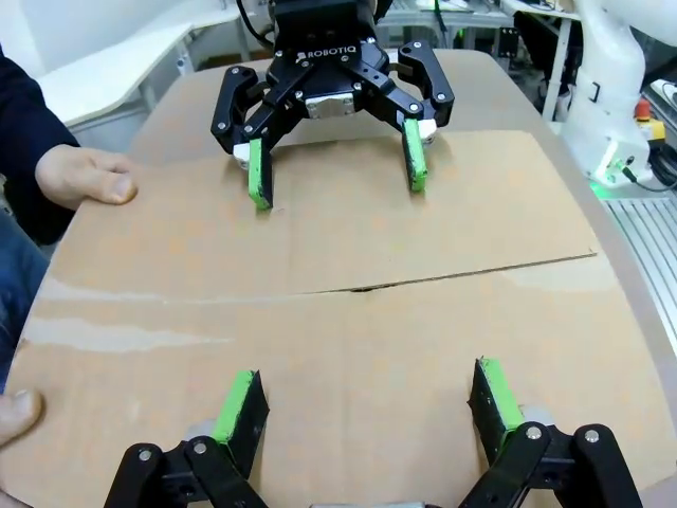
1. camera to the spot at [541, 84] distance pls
2013 mm.
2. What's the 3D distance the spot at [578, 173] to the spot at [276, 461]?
435 mm.
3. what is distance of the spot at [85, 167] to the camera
253 mm.
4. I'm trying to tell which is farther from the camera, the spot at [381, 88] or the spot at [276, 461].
The spot at [381, 88].
